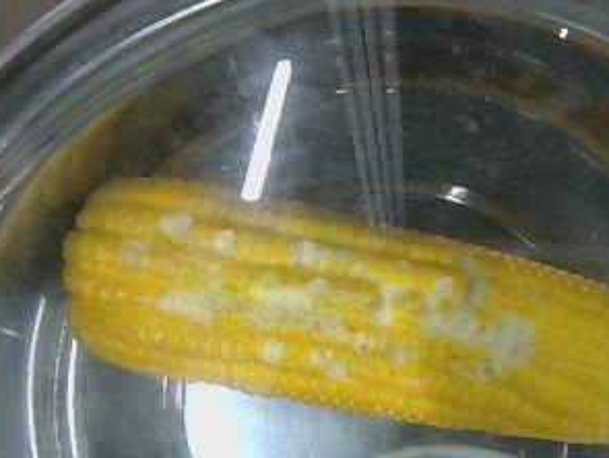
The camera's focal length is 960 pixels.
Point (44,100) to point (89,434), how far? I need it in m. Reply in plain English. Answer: The straight-line distance between point (44,100) and point (89,434) is 0.105 m.
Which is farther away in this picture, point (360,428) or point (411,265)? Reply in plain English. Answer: Of point (360,428) and point (411,265), the more remote from the camera is point (360,428).
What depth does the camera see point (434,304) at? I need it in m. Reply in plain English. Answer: The camera is separated from point (434,304) by 0.228 m.
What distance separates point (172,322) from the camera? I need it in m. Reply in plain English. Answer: From where the picture was taken, point (172,322) is about 0.233 m away.
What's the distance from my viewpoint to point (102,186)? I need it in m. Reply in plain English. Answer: The depth of point (102,186) is 0.238 m.
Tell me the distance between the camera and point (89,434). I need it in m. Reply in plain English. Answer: The range from the camera to point (89,434) is 0.261 m.
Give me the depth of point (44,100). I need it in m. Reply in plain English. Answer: The depth at point (44,100) is 0.194 m.
